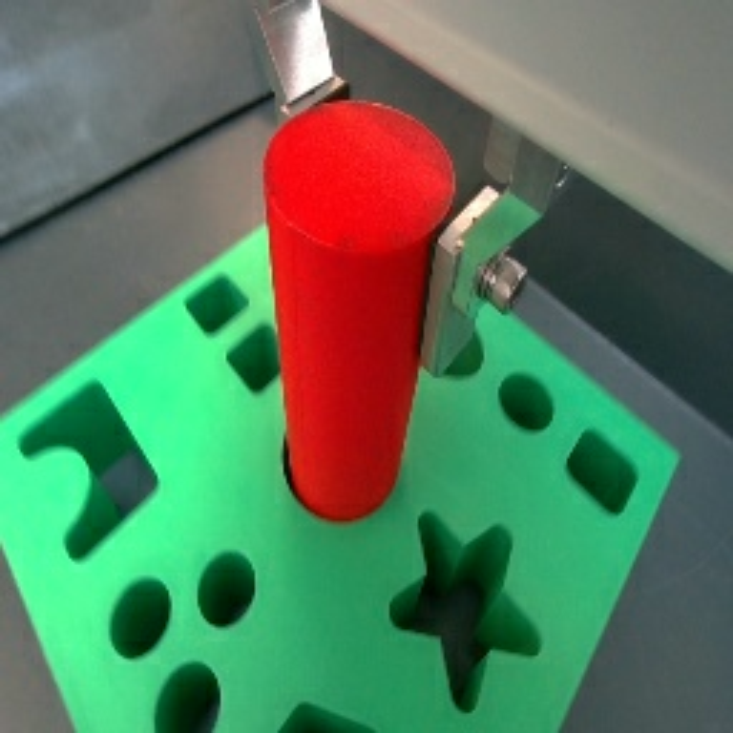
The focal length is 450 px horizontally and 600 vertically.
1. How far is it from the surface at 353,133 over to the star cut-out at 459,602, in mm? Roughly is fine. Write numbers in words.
one hundred seventy-two millimetres
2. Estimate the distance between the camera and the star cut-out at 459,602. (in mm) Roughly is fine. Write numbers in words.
two hundred seventeen millimetres
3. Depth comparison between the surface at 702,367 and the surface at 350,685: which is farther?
the surface at 702,367
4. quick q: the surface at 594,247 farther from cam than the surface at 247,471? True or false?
true
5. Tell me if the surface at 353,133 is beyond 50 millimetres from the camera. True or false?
true
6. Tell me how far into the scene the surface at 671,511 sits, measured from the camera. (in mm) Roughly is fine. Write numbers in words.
two hundred forty-five millimetres
